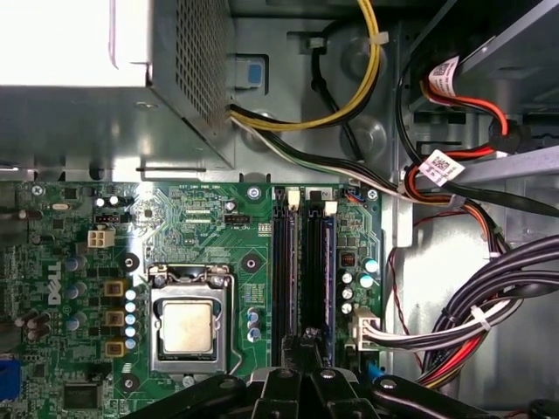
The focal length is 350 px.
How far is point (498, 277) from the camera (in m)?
0.160
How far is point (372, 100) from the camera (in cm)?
22.5
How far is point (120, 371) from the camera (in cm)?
21.3
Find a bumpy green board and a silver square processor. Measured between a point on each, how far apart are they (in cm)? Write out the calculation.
Bumpy green board: at (177, 226), depth ≈ 21.3 cm
Silver square processor: at (187, 320), depth ≈ 20.8 cm
Gap in the image plane ≈ 5.7 cm
Depth gap = 21.3 − 20.8 = 0.5 cm
Total distance = √(gap in the image plane² + depth gap²) = √(5.7² + 0.5²) = 5.7 cm
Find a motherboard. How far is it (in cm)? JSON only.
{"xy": [146, 288], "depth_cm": 21.2}
